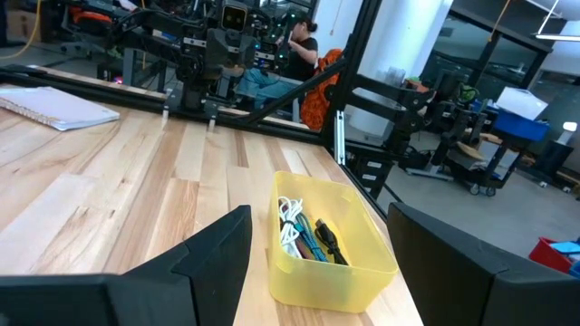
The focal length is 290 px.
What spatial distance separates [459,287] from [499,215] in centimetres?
381.9

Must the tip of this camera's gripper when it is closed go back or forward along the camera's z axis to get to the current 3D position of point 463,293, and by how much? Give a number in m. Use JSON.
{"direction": "back", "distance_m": 0.044}

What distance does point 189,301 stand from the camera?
57 mm

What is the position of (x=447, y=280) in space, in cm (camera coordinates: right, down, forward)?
(3.8, 2.8, 7.1)

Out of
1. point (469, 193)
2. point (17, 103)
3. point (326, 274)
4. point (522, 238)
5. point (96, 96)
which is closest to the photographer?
point (326, 274)

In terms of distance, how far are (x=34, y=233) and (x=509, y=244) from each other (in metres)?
3.23

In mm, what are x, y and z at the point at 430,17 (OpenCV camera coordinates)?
(1828, -1975, 3877)

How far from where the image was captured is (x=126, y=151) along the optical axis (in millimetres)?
489

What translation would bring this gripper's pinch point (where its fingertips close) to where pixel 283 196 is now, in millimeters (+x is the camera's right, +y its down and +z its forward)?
(-24, 25, 301)

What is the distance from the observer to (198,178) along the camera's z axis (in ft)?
1.56

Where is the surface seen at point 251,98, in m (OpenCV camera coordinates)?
(-0.376, -0.611, 2.664)

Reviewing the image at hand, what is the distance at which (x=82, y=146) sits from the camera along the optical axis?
46.3cm

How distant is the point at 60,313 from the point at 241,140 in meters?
0.66

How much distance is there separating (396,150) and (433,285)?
2.867 ft

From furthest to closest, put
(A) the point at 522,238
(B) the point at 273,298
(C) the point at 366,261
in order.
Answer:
(A) the point at 522,238 → (C) the point at 366,261 → (B) the point at 273,298

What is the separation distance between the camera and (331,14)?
13.124 ft

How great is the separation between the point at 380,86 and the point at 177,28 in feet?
1.70

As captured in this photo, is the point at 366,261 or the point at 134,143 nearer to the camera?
the point at 366,261

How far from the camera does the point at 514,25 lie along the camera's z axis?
4621mm

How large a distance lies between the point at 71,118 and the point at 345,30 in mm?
4159

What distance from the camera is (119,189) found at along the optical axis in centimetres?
39.1

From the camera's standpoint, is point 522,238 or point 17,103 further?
point 522,238

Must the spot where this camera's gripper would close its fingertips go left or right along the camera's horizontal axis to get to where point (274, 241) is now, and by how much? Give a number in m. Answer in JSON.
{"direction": "left", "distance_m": 0.030}

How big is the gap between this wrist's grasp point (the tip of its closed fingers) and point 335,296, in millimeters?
216

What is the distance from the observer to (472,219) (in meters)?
2.85

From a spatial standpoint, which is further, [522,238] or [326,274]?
[522,238]

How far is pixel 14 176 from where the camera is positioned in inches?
14.00
